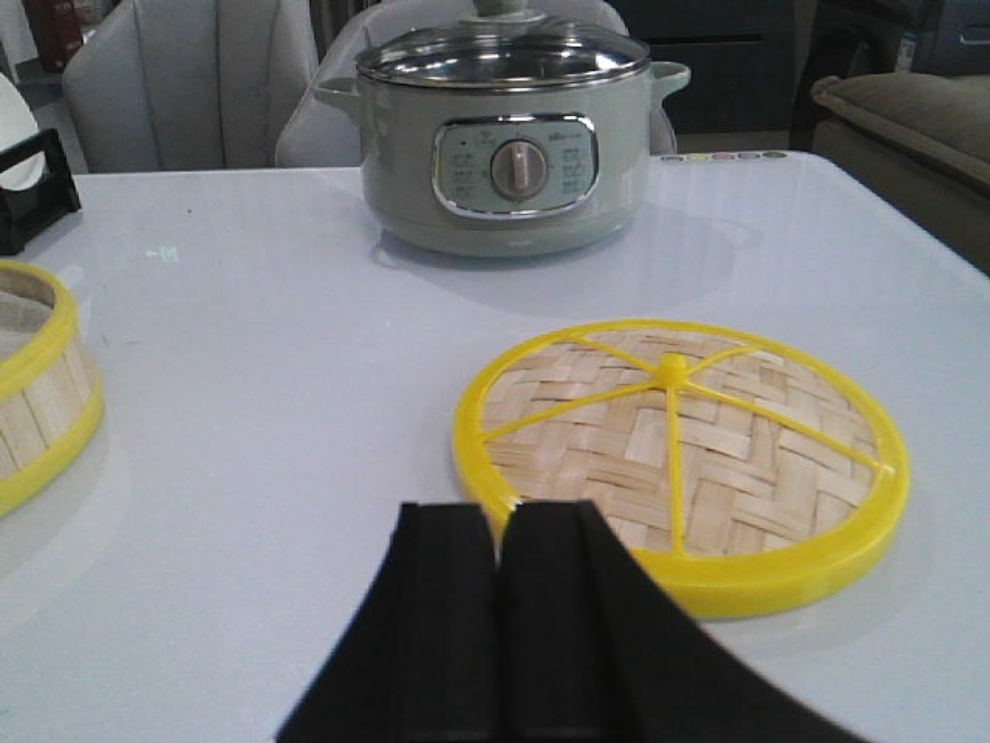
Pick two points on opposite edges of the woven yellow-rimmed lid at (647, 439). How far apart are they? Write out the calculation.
Actual size: about 21.8 cm
Endpoints: (484, 369), (889, 544)
Size in the image = sqrt((889 - 484)^2 + (544 - 369)^2) = 441 px
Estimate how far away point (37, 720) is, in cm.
27.6
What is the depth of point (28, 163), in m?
0.69
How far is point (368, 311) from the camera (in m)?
0.55
